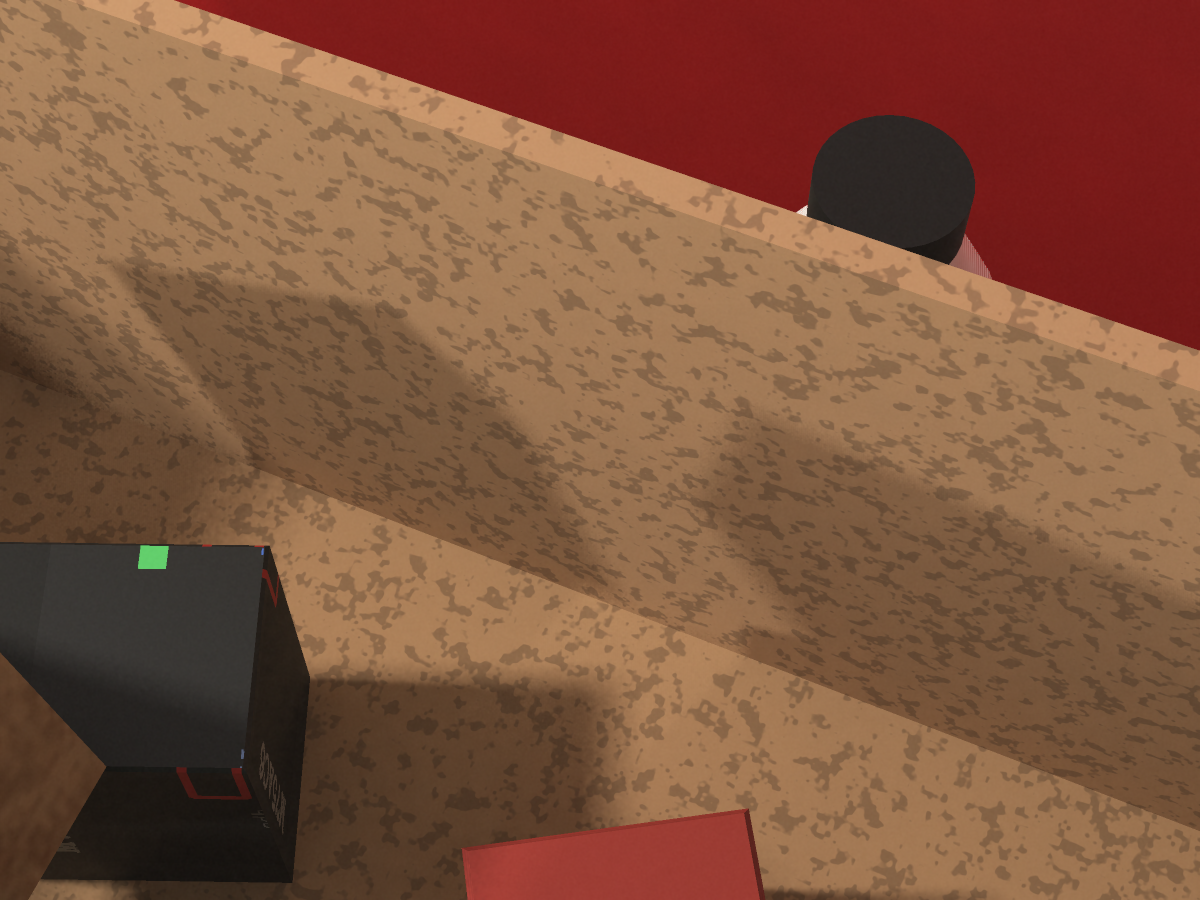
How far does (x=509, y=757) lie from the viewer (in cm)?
49.1

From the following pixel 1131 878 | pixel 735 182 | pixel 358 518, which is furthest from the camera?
pixel 735 182

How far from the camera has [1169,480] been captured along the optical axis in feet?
1.21

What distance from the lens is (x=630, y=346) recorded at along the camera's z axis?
0.40 metres

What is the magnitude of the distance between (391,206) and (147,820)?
139 millimetres

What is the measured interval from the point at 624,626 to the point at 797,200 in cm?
40.4

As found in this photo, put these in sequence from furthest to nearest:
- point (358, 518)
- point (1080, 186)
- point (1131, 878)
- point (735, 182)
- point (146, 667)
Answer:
point (735, 182)
point (1080, 186)
point (358, 518)
point (1131, 878)
point (146, 667)

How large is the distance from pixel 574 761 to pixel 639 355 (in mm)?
123

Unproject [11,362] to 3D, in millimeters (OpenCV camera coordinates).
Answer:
(-145, -22, 533)

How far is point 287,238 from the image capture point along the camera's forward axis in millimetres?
423

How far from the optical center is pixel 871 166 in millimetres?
400

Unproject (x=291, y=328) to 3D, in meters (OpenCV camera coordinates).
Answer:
(-0.065, -0.026, 0.455)

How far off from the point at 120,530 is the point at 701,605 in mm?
142

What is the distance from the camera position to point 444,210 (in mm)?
390

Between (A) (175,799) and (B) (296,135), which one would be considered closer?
(B) (296,135)

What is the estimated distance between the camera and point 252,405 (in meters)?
0.50

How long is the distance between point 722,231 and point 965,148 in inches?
18.28

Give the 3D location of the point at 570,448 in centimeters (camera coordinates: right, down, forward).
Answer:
(-0.6, 0.0, 44.9)

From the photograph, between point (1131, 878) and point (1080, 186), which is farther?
point (1080, 186)

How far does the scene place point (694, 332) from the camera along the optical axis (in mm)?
391

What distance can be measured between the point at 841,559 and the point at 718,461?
0.117 ft

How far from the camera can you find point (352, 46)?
3.042ft

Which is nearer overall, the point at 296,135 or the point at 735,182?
the point at 296,135
